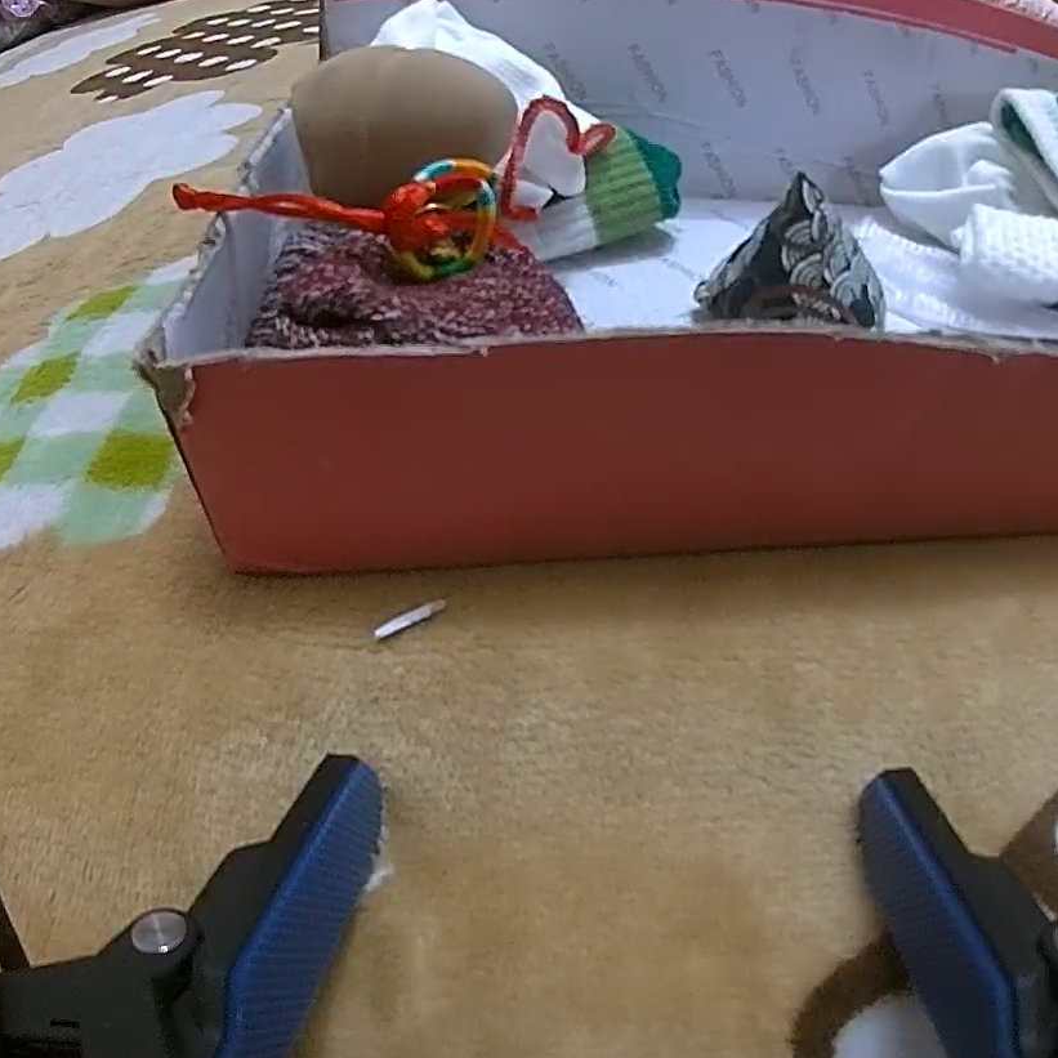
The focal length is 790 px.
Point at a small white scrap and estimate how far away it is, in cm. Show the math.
Pixel: (405, 620)
Opposite edges: (372, 638), (444, 602)
Size in pixels = √((444 - 372)² + (638 - 602)²) = 80 px
Physical size ≈ 1.4 cm
Distance = focal length · physical size / size in pixels = 790 · 1.4 / 80 = 13.8 cm
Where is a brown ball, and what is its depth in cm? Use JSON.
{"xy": [392, 121], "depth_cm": 13.8}
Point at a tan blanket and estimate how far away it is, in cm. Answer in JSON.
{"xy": [598, 721], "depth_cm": 12.1}
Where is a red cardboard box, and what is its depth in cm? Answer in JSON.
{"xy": [750, 463], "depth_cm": 12.7}
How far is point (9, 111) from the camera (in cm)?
38.3
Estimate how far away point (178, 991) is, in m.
0.065
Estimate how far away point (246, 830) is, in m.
0.104
